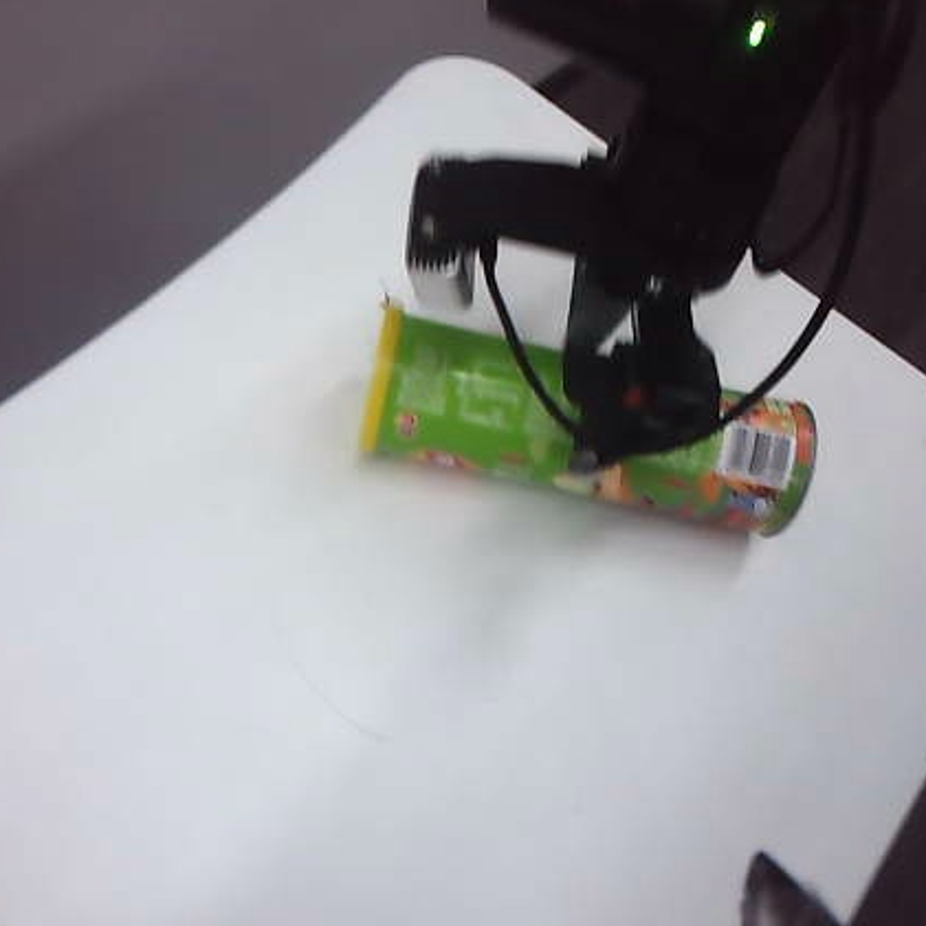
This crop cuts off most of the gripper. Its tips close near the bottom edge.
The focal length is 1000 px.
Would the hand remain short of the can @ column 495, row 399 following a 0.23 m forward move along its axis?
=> yep
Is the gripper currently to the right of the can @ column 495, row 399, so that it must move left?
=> nope
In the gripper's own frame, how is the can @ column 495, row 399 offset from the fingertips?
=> 0.028 m to the right; 0.102 m down; 0.346 m forward
